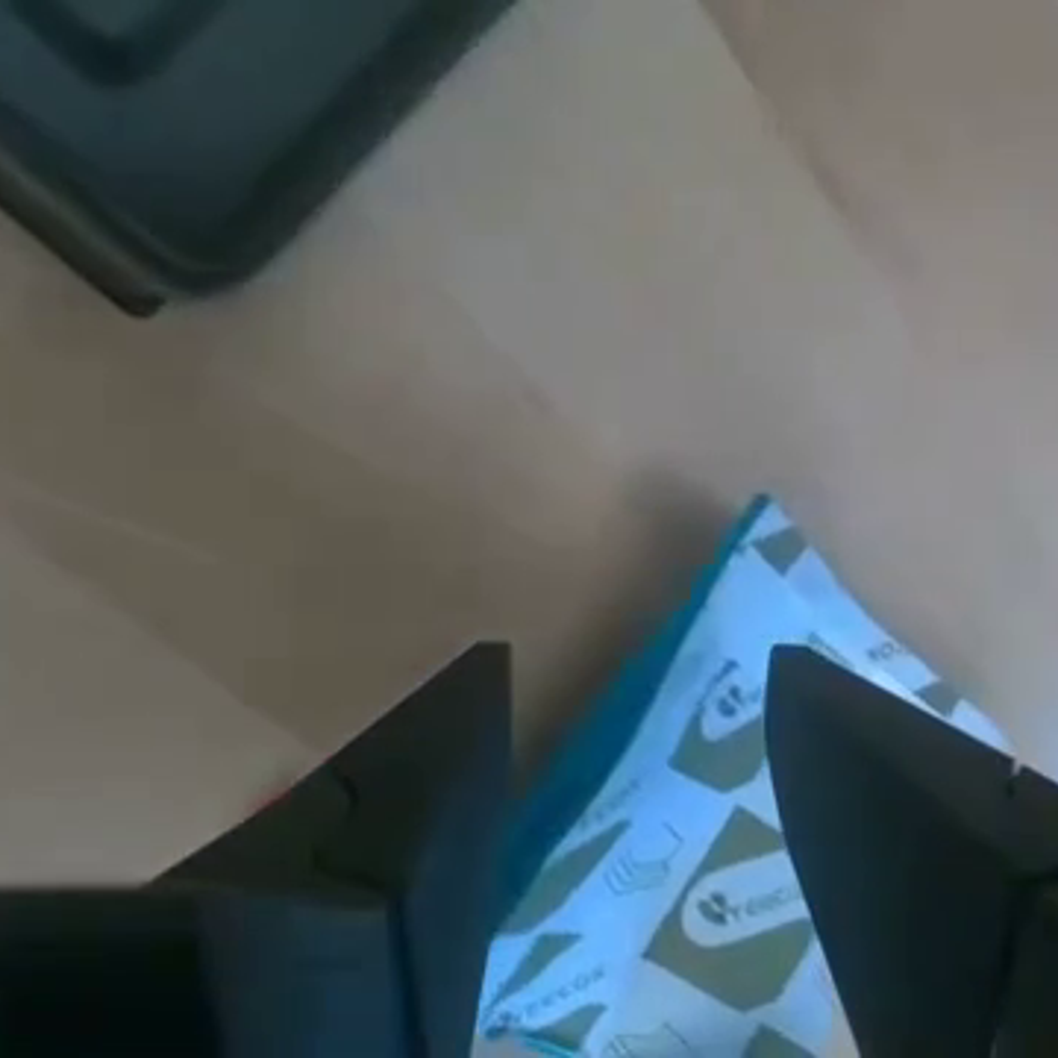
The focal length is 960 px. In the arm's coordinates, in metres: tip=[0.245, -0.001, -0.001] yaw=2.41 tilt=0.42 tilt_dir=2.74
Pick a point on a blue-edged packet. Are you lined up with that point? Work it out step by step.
Blue-edged packet: pixel (706, 853)
Where the gripper would land: (627, 667)
Gap right in the picture ≈ 0.011 m
Gap up in the picture ≈ -0.027 m
Picture right, in the arm's axes = (cos(yaw), sin(yaw)) = (cos(2.41), sin(2.41)) = (-0.744, 0.668)
Picture up, in the arm's axes = (-sin(yaw), cos(yaw)) = (-0.668, -0.744)
Move = gap right × picture right + gap up × picture up = 0.011 × (-0.744, 0.668) + (-0.027) × (-0.668, -0.744) = (0.010, 0.027) m
New position = tip + move = (0.245, -0.001) + (0.010, 0.027) = (0.255, 0.026) m
Length of the move = √(0.010² + 0.027²) = 0.029 m
Lined up (within 0.02 m)? 0.029 ≥ 0.02, so no
